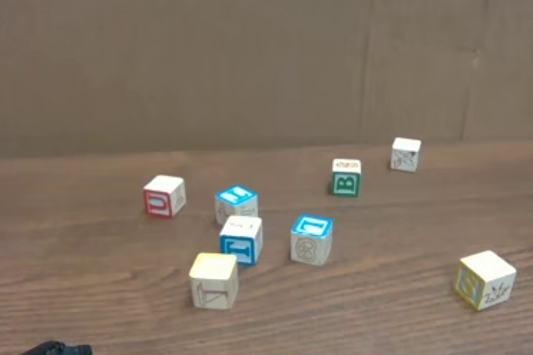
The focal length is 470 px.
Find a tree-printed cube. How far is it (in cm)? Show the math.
Pixel: (485, 281)
Edge pixels: (461, 261), (508, 298)
Span in pixels = sqrt((508 - 461)^2 + (298 - 261)^2) = 60 px
Real span: about 4.7 cm
Distance = focal length * real span / span in pixels = 470 * 4.7 / 60 = 36.8 cm
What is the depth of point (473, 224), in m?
0.464
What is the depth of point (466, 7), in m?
0.575
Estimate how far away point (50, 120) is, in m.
0.614
